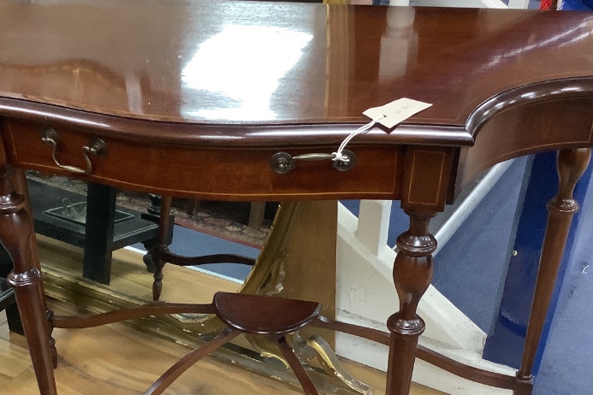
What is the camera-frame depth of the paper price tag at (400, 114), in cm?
77.6
